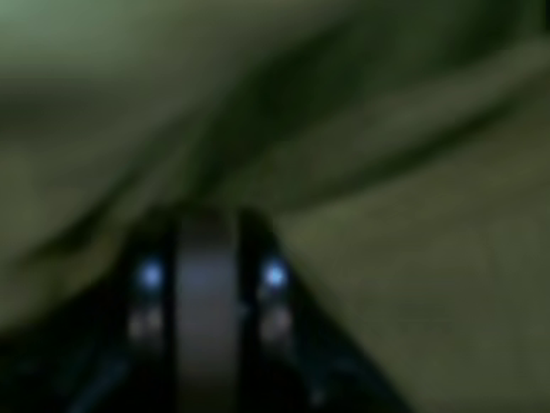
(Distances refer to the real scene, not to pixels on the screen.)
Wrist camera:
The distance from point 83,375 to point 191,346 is 1.6 centimetres.
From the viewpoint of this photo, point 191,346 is 9.4 centimetres away.
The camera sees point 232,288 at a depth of 9.8 centimetres.
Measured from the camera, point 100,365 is 8.6 centimetres away.
